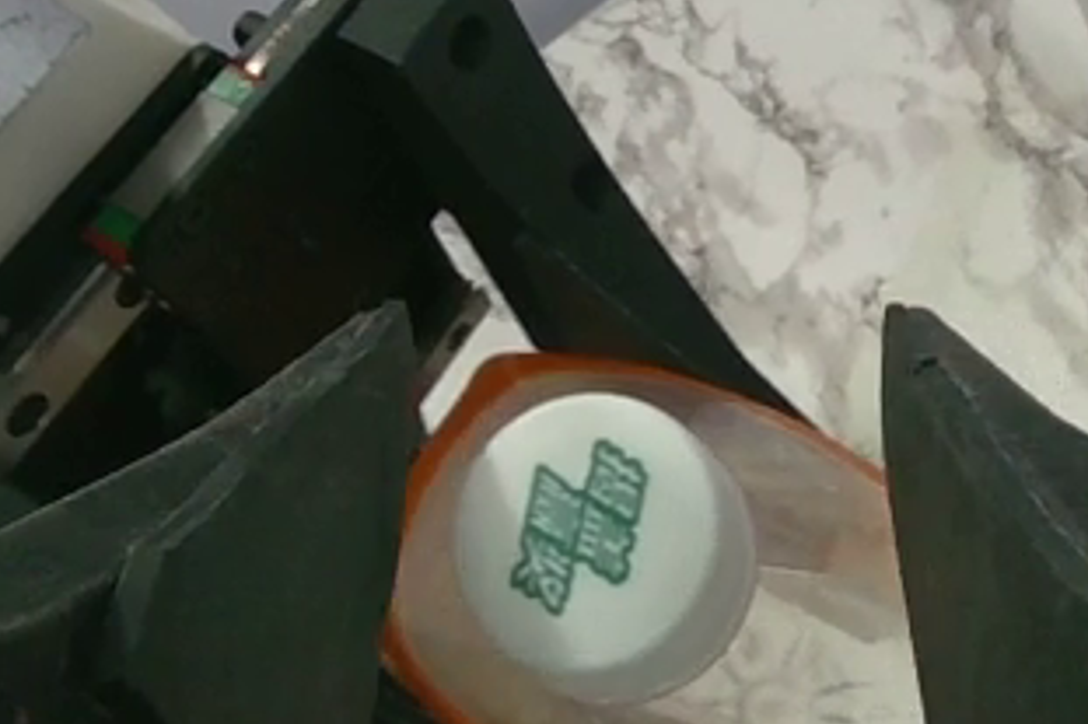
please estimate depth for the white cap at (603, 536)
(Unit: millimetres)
Close to 148 mm.
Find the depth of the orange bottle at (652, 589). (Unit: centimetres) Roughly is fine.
That's 15 cm.
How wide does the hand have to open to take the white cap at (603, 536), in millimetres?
I'd put it at 34 mm.
